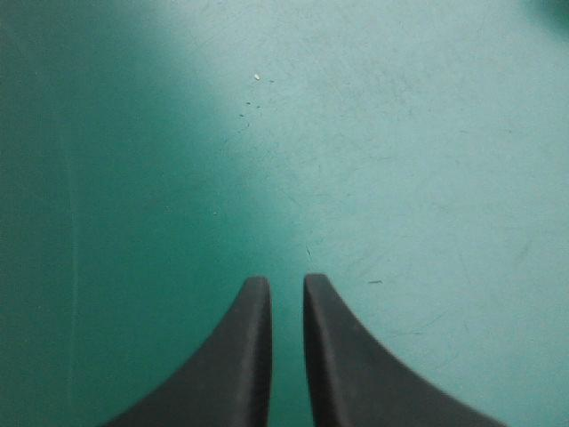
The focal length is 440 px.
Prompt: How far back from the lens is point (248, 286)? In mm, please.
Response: 109mm

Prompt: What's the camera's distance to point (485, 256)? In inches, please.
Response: 11.6in

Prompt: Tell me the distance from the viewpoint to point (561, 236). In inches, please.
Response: 11.5in

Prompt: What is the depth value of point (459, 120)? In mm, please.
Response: 340mm

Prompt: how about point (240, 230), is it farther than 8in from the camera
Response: Yes

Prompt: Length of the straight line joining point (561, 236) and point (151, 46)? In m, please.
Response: 0.384m

